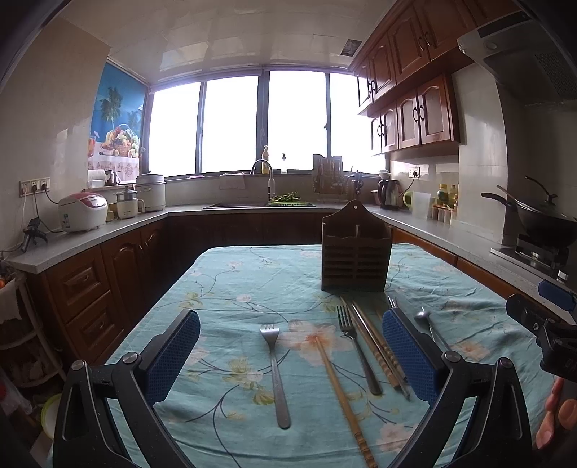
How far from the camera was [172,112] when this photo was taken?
1830 mm

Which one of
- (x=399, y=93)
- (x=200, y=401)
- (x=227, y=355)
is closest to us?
(x=200, y=401)

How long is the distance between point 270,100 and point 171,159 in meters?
1.128

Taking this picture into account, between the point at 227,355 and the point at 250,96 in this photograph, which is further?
the point at 250,96

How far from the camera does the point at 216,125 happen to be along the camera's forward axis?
1923 millimetres

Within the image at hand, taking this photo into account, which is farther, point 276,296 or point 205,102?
point 205,102

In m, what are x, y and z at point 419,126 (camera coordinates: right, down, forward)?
(0.826, -0.771, 1.165)

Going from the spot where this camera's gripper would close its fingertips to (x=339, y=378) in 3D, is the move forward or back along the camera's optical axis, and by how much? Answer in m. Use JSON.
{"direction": "forward", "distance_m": 0.053}

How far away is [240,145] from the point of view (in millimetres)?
1956

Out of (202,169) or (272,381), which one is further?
(202,169)

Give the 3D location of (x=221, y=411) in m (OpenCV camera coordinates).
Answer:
(-0.056, 0.134, 0.142)

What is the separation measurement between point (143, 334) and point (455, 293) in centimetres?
47.7

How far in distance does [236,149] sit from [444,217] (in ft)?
5.958

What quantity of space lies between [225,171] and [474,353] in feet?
7.179

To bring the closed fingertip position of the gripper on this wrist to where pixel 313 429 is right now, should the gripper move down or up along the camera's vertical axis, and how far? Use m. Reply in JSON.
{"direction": "down", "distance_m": 0.103}

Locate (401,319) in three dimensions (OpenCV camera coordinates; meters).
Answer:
(0.047, 0.032, 0.086)

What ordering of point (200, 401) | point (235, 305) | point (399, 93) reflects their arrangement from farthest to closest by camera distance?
point (399, 93) → point (235, 305) → point (200, 401)

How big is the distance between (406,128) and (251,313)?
1.657 m

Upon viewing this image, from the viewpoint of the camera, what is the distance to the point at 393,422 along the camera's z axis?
126mm

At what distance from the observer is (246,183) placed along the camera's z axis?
1.847m

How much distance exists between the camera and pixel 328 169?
1755mm

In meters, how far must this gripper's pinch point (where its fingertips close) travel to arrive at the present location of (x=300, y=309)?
0.188

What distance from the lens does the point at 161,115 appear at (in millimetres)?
1821

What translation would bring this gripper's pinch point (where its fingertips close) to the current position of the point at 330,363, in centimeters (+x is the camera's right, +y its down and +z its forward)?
(3.8, 8.3, 7.3)

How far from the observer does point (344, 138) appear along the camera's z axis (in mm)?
1899

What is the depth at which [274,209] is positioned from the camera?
1.346 meters

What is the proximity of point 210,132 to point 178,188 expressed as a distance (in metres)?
0.636
